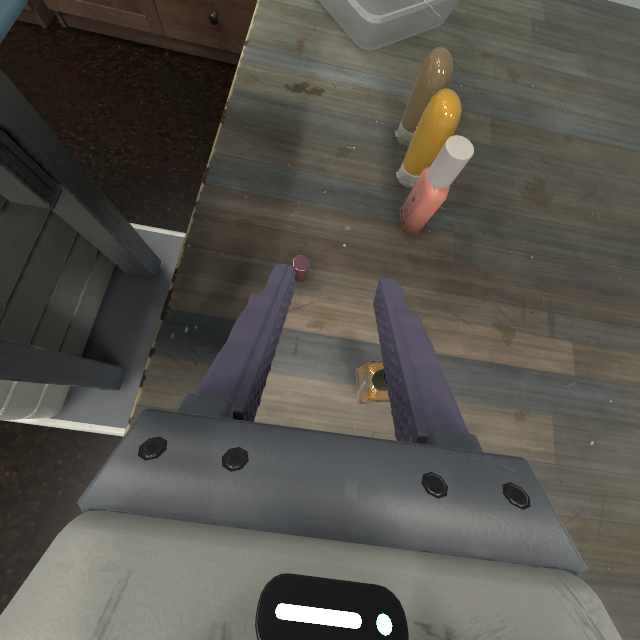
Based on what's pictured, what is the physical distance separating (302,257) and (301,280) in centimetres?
2.8

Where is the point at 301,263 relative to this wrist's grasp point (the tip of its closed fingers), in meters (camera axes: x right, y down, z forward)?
(-0.027, -0.037, 0.134)

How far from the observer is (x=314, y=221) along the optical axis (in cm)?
34.8

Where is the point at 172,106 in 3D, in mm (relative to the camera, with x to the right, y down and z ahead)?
(-610, -883, 1251)

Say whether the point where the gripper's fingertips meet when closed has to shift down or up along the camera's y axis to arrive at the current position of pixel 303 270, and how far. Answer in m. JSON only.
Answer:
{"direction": "up", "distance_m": 0.030}

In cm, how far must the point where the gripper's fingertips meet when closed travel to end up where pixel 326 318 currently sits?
15.2

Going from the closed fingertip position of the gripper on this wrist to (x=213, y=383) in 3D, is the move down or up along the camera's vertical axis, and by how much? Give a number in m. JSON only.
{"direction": "down", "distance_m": 0.037}

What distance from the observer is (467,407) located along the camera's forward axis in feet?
1.017

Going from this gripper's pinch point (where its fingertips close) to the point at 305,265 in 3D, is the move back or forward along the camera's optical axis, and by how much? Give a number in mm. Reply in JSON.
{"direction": "forward", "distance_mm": 134}

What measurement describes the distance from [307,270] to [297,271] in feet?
0.034

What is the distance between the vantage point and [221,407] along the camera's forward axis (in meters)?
0.074

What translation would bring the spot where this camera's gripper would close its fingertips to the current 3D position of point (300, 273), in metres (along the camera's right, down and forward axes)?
(-0.028, -0.028, 0.137)

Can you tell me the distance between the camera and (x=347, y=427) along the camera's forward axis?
291 millimetres

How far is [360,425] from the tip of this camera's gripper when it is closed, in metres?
0.177

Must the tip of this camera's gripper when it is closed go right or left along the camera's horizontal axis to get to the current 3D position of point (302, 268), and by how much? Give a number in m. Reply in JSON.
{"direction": "left", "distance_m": 0.026}

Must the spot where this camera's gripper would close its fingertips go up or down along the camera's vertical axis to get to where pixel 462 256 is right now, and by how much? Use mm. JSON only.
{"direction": "up", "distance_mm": 56}

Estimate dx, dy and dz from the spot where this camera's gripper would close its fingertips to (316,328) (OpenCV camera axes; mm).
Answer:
(-12, 28, 147)

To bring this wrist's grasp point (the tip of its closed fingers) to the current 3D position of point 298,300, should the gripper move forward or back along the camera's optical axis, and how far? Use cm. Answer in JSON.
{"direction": "forward", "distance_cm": 15.3}

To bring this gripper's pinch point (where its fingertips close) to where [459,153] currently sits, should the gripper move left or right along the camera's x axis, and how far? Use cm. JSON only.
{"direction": "right", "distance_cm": 10.9}
